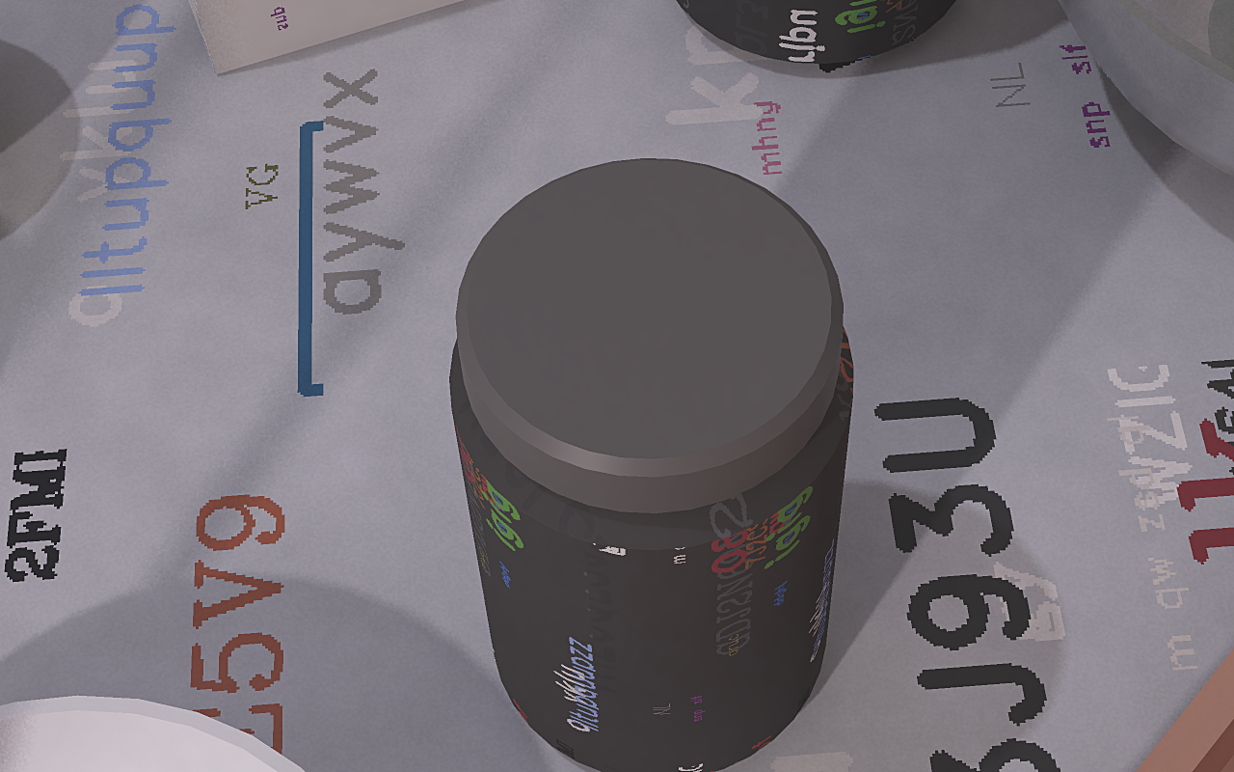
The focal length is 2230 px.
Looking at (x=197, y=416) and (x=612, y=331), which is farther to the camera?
(x=197, y=416)

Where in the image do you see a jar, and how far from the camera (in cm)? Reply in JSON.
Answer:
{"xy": [654, 459], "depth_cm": 33.6}

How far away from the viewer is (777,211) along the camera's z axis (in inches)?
14.20

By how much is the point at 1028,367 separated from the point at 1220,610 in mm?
68

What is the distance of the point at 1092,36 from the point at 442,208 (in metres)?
0.150

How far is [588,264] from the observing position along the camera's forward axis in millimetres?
356

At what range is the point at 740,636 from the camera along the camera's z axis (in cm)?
38.3

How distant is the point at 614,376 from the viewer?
0.344m

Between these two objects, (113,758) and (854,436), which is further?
(854,436)

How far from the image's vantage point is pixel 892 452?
0.472 m

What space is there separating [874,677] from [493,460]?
121mm

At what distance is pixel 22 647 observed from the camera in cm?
45.3

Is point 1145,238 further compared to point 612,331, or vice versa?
point 1145,238

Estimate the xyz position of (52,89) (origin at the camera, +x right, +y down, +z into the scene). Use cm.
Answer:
(-13.5, -7.1, 53.5)

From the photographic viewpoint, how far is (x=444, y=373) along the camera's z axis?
487 millimetres

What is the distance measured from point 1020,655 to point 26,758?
19.4 cm

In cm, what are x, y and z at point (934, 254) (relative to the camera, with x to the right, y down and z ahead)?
(7.1, -3.0, 50.0)

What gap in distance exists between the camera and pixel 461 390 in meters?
0.365
